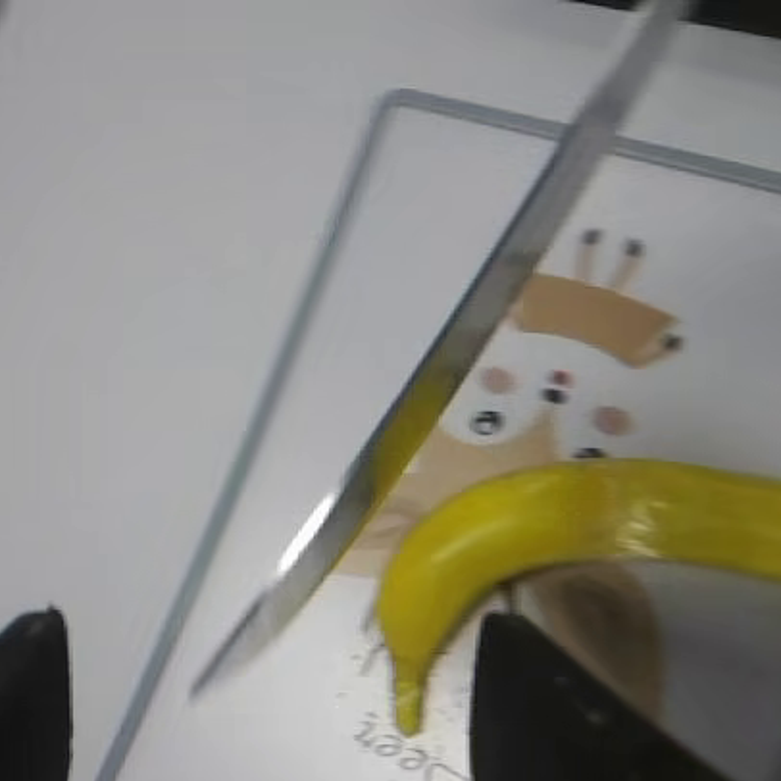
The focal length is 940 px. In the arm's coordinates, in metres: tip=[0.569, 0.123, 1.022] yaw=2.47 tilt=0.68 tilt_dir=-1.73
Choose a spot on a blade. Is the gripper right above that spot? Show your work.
Blade: at (585, 143)
Spot straight below the gripper: (508, 664)
Error right in the image ≈ 0.039 m
Error up in the image ≈ 0.200 m
Image right, in the arm's axes = (cos(yaw), sin(yaw)) = (cos(2.47), sin(2.47)) = (-0.783, 0.622)
Image up, in the arm's axes = (-sin(yaw), cos(yaw)) = (-0.622, -0.783)
Move = error right × image right + error up × image up = 0.039 × (-0.783, 0.622) + 0.200 × (-0.622, -0.783) = (-0.155, -0.132) m
New position = tip + move = (0.569, 0.123) + (-0.155, -0.132) = (0.414, -0.009) m
Length of the move = √((-0.155)² + (-0.132)²) = 0.204 m
Lined up (within 0.02 m)? 0.204 ≥ 0.02, so no
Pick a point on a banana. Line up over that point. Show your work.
Banana: at (518, 524)
Spot straight below the gripper: (508, 664)
Error right in the image ≈ 0.010 m
Error up in the image ≈ 0.047 m
Image right, in the arm's axes = (cos(yaw), sin(yaw)) = (cos(2.47), sin(2.47)) = (-0.783, 0.622)
Image up, in the arm's axes = (-sin(yaw), cos(yaw)) = (-0.622, -0.783)
Move = error right × image right + error up × image up = 0.010 × (-0.783, 0.622) + 0.047 × (-0.622, -0.783) = (-0.037, -0.031) m
New position = tip + move = (0.569, 0.123) + (-0.037, -0.031) = (0.532, 0.092) m
Length of the move = √((-0.037)² + (-0.031)²) = 0.048 m
Lined up before the move (within 0.02 m)? 0.048 ≥ 0.02, so no
